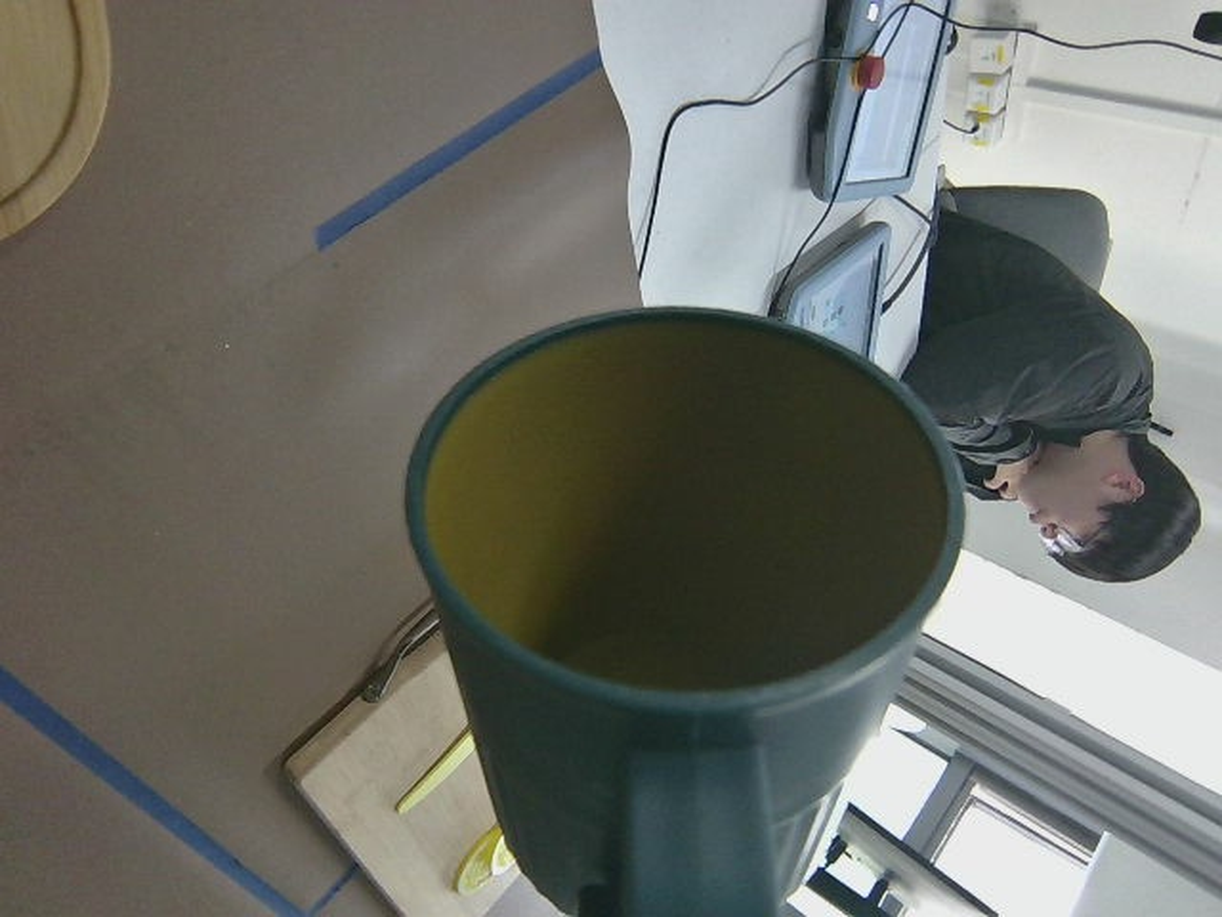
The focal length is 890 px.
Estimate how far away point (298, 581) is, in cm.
45.9
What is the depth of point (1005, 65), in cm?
217.7
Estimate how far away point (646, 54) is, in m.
0.65
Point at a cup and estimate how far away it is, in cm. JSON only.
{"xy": [652, 692], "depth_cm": 10.0}
